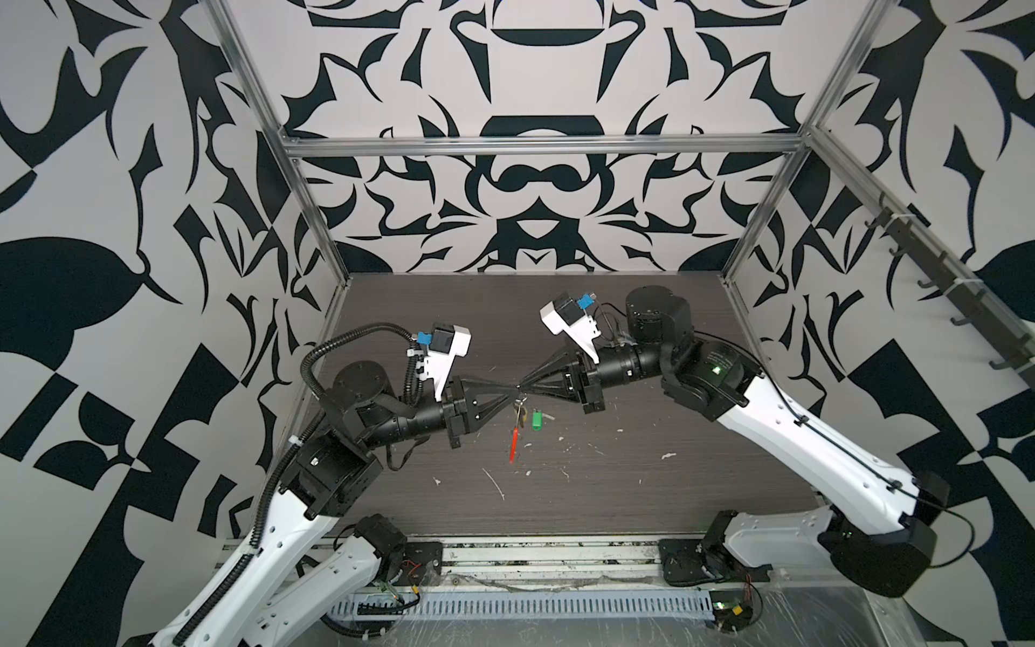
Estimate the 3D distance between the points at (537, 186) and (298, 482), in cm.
84.8
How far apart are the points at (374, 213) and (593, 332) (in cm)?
81.7
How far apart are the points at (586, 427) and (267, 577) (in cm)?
65.9
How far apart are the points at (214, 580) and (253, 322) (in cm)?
59.3
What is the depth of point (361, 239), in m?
1.19
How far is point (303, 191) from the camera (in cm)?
102.7
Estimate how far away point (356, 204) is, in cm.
109.3
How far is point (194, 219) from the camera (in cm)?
71.9
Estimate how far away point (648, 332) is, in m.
0.48
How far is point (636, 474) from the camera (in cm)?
85.8
